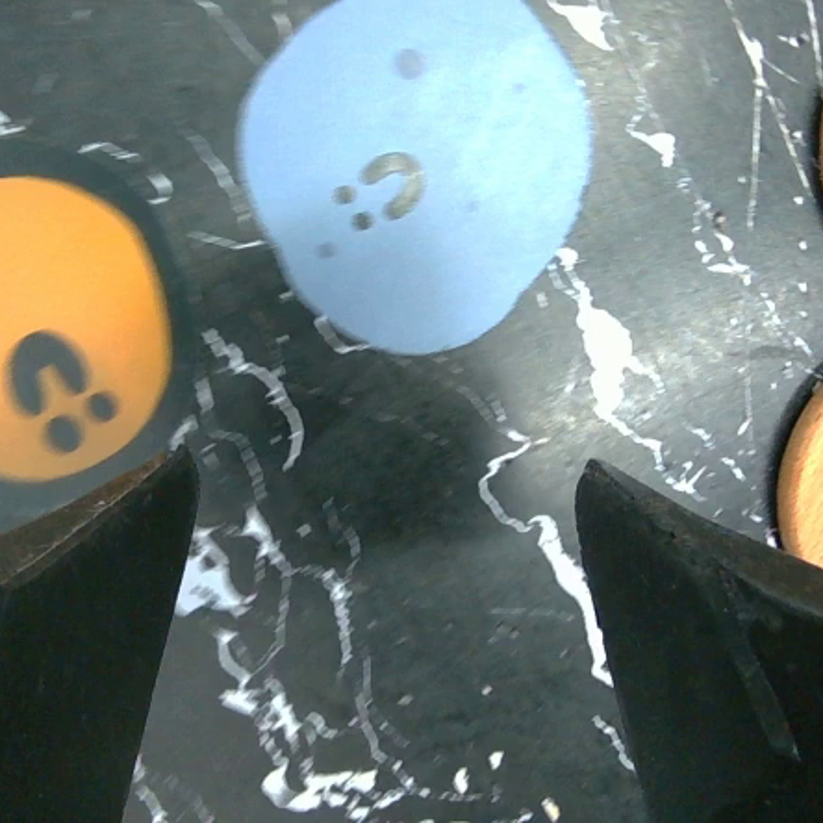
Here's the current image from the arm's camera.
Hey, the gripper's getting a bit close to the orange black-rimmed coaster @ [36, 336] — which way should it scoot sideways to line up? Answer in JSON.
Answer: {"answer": "left"}
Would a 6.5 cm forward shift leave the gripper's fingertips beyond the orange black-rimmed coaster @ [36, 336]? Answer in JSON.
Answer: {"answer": true}
